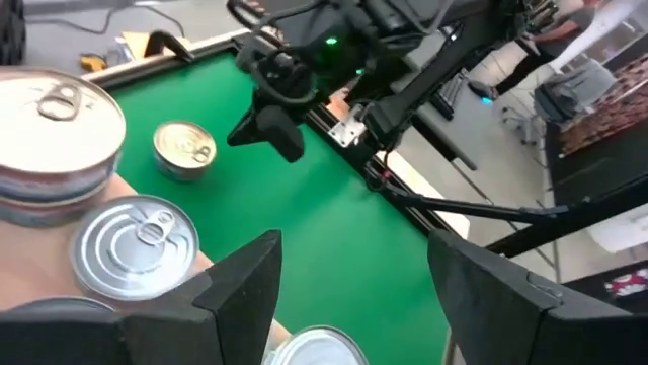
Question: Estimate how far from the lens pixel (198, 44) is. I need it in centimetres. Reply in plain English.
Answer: I'd estimate 65.1 cm.

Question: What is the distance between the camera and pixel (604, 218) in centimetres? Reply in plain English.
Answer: Estimated at 55.4 cm.

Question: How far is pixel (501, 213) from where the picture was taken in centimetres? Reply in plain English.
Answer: Roughly 63.6 cm from the viewpoint.

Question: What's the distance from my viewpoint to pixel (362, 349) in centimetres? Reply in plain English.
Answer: It's about 50.5 cm away.

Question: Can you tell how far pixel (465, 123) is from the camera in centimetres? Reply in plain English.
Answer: Roughly 107.0 cm.

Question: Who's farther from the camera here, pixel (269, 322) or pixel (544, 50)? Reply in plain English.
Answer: The farther one is pixel (544, 50).

